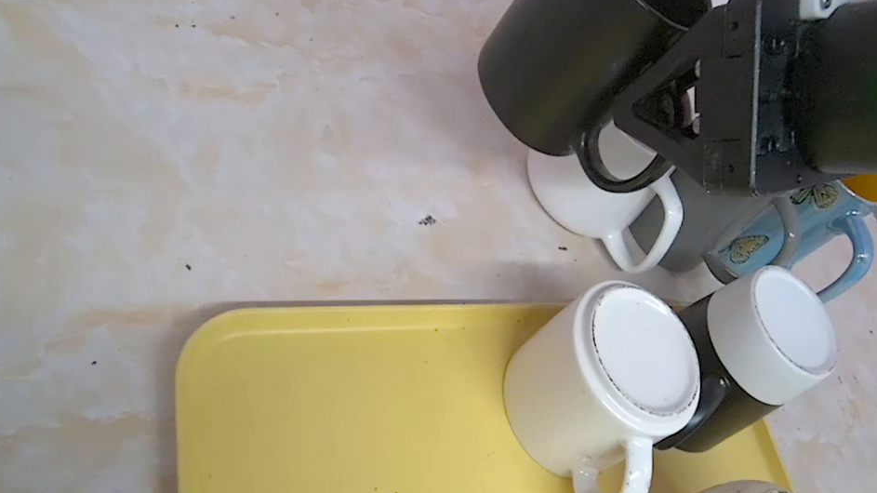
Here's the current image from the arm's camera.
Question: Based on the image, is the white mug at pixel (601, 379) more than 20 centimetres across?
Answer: no

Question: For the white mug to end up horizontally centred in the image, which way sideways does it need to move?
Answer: left

